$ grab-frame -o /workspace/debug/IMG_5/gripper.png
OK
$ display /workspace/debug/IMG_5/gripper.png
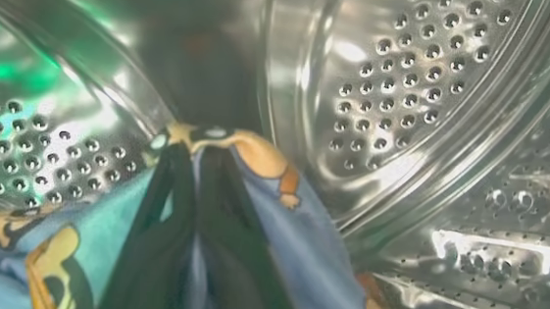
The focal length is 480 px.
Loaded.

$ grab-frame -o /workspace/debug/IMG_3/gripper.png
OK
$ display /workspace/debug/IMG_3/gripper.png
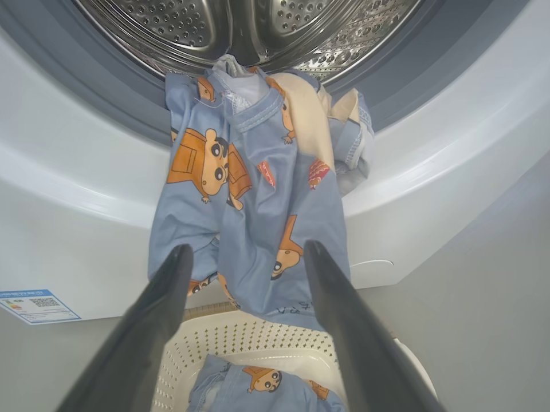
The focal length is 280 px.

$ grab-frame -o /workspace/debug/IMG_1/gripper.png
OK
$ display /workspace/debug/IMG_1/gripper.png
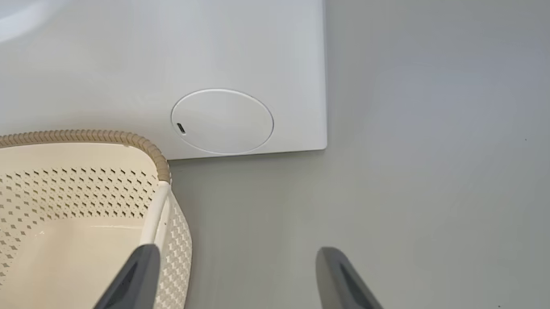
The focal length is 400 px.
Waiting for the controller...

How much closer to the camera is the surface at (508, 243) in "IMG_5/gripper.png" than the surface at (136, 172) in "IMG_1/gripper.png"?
6.6 centimeters.

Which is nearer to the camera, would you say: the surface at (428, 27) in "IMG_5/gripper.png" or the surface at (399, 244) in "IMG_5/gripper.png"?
The surface at (428, 27) in "IMG_5/gripper.png".

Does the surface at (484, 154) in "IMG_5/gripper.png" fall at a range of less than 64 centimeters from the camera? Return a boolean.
True

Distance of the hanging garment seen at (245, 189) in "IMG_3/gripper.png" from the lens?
20.6 centimeters.

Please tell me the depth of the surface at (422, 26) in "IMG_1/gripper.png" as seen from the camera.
54.2 centimeters.

